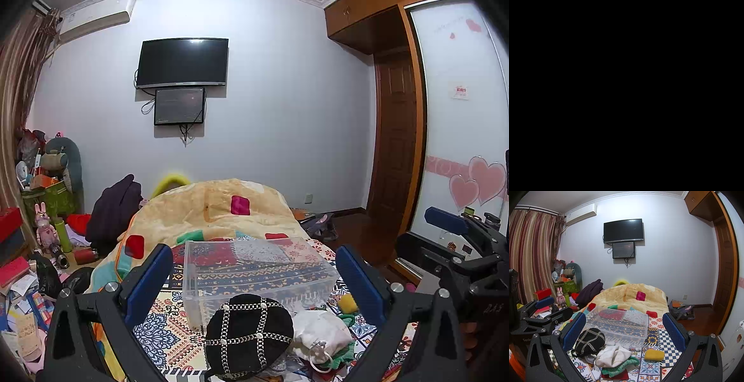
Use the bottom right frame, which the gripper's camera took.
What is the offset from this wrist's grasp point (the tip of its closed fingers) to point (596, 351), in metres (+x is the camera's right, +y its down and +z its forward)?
(-0.077, 0.140, 0.071)

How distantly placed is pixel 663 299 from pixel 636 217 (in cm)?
152.7

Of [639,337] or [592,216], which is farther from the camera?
[592,216]

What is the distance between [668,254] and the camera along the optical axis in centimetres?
138.6

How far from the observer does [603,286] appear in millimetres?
1815

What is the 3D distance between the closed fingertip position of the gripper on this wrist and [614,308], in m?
0.570

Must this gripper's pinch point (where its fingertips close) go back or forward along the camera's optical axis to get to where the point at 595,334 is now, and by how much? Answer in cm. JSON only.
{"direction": "forward", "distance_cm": 12.5}

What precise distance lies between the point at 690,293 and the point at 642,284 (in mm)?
1294

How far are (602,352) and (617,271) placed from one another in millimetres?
1557

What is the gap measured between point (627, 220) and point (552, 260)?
1892 millimetres

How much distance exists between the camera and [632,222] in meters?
1.274

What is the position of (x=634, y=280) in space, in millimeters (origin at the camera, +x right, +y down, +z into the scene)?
(188, -152, 1650)

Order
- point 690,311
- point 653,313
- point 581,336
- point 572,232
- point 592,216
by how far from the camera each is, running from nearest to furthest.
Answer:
point 581,336 < point 653,313 < point 690,311 < point 592,216 < point 572,232

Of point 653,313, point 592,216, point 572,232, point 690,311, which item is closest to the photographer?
point 653,313

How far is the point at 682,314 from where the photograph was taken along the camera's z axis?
1175 millimetres

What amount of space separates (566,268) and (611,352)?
209.9cm

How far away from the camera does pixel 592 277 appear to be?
1806 mm

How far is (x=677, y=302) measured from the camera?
1.362 metres

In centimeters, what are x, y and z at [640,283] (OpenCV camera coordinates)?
(29.5, -9.9, 164.0)

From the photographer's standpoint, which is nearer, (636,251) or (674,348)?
(674,348)

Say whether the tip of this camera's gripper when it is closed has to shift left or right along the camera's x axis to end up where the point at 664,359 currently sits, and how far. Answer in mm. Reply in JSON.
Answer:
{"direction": "right", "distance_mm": 137}

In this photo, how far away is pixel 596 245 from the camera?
1.602 m

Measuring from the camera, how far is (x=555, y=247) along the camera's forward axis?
1.585m

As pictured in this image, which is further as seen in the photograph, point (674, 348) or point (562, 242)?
point (562, 242)

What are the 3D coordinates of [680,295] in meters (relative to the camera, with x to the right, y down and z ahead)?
(1.106, 0.132, 1.529)

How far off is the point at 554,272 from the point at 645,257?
1984 mm

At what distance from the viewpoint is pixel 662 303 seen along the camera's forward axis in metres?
0.779
